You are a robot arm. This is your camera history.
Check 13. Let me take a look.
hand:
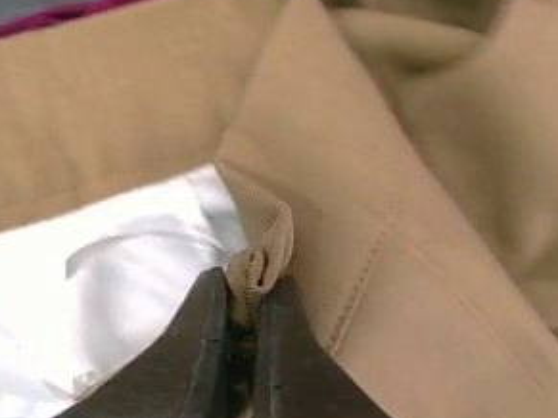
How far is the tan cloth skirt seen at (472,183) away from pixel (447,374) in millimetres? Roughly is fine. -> Around 65 millimetres, point to point.
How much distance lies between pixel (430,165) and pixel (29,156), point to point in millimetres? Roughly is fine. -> Around 103 millimetres, point to point.
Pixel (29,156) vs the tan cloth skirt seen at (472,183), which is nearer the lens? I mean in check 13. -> Pixel (29,156) is closer to the camera.
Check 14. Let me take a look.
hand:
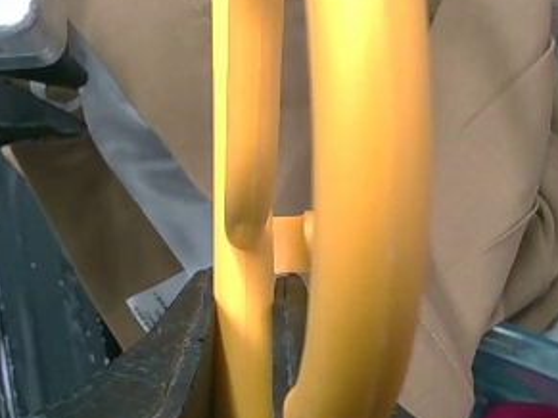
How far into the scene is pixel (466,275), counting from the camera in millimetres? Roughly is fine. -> 275 millimetres or so.
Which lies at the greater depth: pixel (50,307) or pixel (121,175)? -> Pixel (50,307) sits farther back.
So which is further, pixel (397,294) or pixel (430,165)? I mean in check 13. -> Pixel (430,165), I'd say.
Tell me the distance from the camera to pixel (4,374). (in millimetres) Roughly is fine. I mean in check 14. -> About 430 millimetres from the camera.
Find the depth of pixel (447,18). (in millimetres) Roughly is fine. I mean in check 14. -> Somewhere near 340 millimetres.
